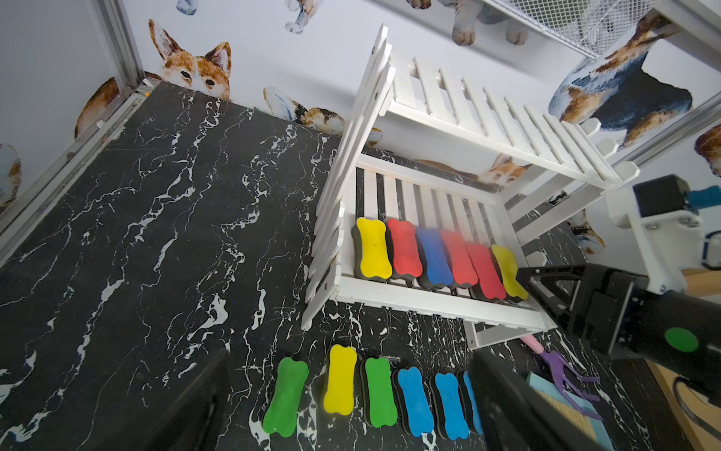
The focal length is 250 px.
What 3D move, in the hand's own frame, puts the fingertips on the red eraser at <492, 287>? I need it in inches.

Right by 6.7 in, down by 4.7 in, forward by 7.0 in

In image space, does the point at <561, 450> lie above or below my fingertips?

Below

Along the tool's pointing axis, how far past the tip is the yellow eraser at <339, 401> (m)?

Around 0.121 m

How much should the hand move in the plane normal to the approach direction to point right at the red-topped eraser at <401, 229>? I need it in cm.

Right by 6.1 cm, down by 6.2 cm

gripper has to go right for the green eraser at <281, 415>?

No

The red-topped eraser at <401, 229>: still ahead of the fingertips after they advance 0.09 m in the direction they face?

Yes

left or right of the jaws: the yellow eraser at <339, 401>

Left

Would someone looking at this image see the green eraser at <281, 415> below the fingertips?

Yes

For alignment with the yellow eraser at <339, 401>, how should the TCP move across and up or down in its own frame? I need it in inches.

Left by 0.7 in, down by 9.4 in

